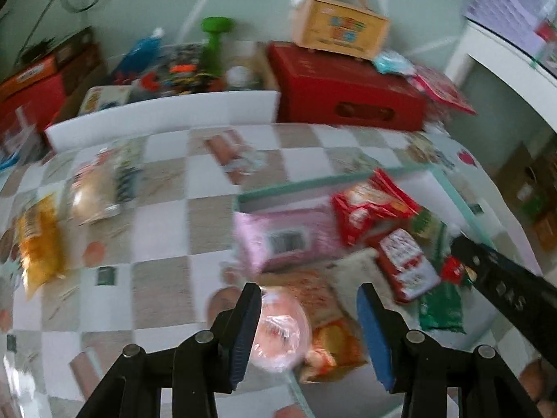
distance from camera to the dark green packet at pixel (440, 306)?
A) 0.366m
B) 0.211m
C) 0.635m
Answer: B)
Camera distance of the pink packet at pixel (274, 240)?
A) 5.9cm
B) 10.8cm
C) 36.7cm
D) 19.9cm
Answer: D)
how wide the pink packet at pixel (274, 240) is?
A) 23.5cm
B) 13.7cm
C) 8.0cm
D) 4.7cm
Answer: D)
